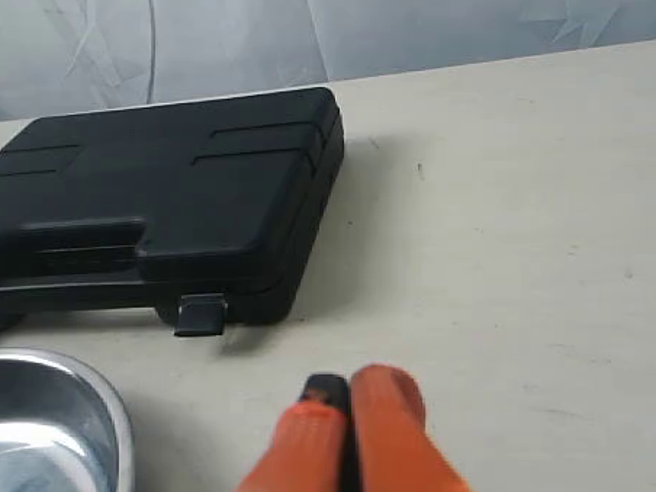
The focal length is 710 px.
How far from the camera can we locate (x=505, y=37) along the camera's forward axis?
2.303 ft

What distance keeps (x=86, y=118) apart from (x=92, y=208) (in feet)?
0.54

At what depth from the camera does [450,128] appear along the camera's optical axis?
57.1 centimetres

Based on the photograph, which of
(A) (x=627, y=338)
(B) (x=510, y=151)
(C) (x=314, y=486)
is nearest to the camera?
(C) (x=314, y=486)

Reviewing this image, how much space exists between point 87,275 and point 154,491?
147 millimetres

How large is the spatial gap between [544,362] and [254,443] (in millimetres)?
151

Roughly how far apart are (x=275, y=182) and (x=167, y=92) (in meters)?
0.43

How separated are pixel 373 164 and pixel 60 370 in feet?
0.92

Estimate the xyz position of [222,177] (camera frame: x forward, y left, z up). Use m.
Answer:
(0.462, 0.068, 0.044)

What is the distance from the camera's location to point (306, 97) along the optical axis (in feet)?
1.77

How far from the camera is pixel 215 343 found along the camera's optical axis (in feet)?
1.39

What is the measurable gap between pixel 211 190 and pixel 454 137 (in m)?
0.21

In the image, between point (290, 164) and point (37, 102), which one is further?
point (37, 102)

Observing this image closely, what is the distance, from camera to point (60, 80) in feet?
2.79

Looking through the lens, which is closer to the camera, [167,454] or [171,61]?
[167,454]

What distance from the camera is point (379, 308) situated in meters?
0.42

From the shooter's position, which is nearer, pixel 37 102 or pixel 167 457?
pixel 167 457

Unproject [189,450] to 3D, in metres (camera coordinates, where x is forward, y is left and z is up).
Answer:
(0.363, 0.069, -0.102)

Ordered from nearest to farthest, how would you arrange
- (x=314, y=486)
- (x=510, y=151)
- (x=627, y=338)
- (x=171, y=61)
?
1. (x=314, y=486)
2. (x=627, y=338)
3. (x=510, y=151)
4. (x=171, y=61)

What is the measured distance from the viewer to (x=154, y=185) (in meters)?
0.47

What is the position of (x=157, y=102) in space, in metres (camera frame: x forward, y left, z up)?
(0.841, 0.198, 0.168)

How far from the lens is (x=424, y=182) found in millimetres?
517

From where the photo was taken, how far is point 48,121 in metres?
0.61
